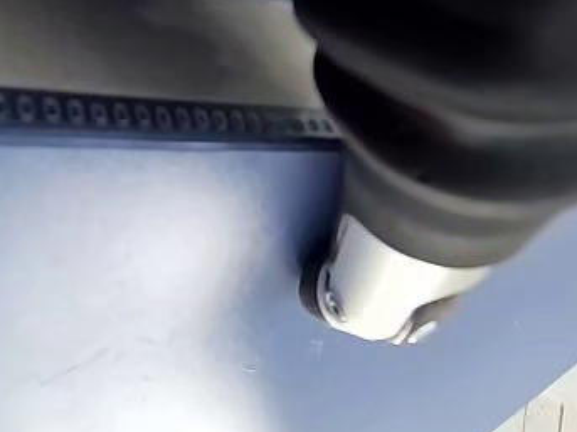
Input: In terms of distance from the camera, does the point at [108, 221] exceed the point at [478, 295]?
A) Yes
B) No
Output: B) No
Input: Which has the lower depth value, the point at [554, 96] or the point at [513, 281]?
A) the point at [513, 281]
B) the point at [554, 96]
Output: B) the point at [554, 96]
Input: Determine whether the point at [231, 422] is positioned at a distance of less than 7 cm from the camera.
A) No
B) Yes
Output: A) No
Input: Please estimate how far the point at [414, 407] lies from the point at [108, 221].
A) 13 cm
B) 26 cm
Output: A) 13 cm
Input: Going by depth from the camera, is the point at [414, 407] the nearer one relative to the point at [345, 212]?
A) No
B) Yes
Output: A) No
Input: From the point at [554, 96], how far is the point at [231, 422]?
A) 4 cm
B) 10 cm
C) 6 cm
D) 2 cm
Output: B) 10 cm
